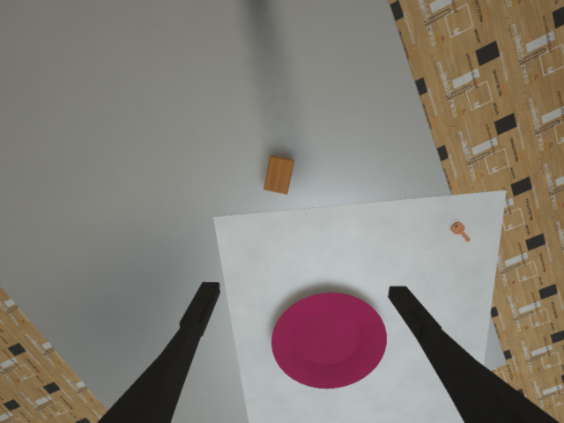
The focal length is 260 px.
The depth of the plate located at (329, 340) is 46.4 centimetres.
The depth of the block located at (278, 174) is 37.3 centimetres.
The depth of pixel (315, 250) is 42.3 centimetres.
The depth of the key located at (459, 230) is 40.9 centimetres.
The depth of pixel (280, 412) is 51.4 centimetres.
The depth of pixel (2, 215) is 41.3 centimetres.
